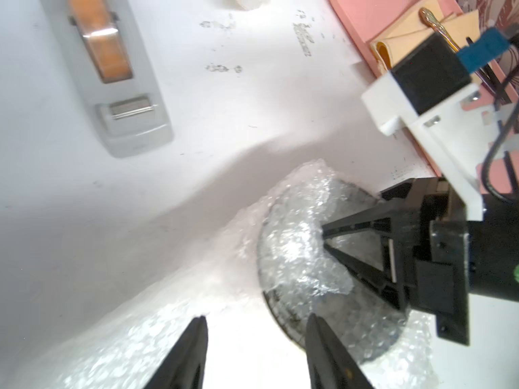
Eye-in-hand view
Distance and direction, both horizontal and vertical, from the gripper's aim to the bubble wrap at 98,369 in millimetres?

Move 103 mm left and 72 mm down to align with the bubble wrap at 98,369.

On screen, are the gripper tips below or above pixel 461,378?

In the picture, the gripper tips are above pixel 461,378.

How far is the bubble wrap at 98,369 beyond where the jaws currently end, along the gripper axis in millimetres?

23 mm.

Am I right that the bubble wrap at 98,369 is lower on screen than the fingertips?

Yes.

